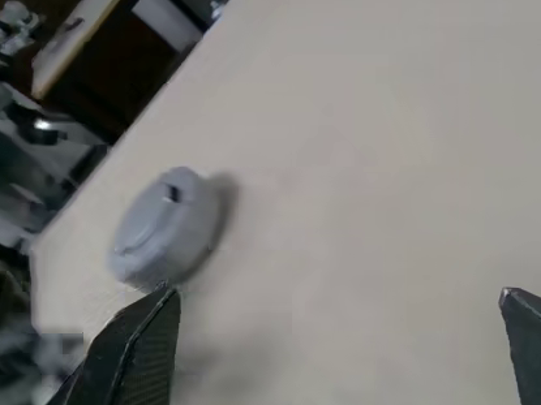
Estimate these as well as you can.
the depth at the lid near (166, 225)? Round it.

Looks like 13 in.

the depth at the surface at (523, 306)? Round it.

Looks like 4 in.

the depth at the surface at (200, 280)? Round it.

Looks like 12 in.

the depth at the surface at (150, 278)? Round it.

Looks like 13 in.

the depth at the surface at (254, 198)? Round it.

Looks like 13 in.

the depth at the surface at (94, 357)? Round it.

Looks like 3 in.

